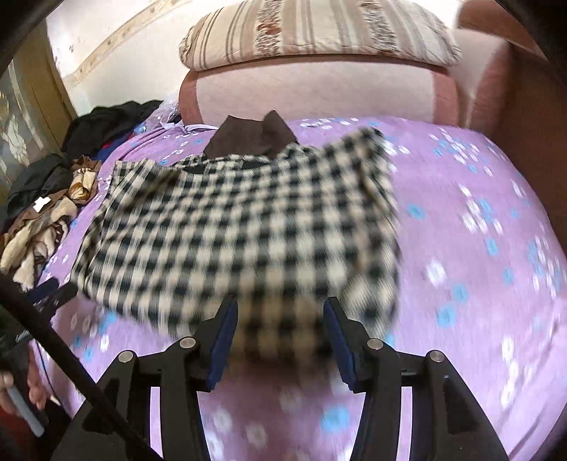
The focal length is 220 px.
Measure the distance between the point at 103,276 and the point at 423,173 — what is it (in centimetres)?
46.1

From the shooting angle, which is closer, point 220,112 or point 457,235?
point 457,235

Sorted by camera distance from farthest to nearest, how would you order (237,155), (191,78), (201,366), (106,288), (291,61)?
(191,78), (291,61), (237,155), (106,288), (201,366)

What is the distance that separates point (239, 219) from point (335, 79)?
42.4cm

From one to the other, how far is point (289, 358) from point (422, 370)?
10.9 centimetres

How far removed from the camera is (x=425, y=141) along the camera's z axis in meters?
0.327

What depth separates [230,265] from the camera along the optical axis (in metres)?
0.202

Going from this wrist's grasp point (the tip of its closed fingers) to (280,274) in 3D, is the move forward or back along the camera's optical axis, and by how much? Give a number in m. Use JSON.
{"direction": "forward", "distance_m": 0.053}

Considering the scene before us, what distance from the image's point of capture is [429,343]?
0.473 ft

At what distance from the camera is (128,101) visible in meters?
0.583

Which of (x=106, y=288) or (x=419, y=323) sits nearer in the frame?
(x=419, y=323)

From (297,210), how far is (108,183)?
549mm

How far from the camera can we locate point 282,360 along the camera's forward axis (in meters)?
0.163

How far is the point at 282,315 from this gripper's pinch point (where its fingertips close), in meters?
0.038

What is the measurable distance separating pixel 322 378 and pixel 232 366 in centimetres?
7.7

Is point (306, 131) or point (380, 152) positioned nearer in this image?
point (380, 152)

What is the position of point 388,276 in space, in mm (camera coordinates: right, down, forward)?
(78, 23, 142)

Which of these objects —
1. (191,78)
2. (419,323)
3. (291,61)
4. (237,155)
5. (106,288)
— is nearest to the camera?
(419,323)

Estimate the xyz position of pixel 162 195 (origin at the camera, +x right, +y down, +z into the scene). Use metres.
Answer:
(-0.168, -0.070, 0.273)

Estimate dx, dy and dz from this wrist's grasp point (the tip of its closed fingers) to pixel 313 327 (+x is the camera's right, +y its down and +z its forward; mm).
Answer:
(24, 26, 26)

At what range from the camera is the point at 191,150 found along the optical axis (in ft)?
1.437

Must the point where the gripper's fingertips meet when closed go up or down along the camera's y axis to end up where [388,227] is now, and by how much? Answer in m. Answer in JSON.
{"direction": "up", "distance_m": 0.050}

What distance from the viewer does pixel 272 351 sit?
154 mm

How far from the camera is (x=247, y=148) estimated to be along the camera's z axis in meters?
0.348

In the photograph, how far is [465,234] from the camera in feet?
0.645

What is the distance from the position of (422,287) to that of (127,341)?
323 mm

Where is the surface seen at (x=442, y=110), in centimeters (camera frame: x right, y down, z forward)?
(41.9, -34.4, 36.3)
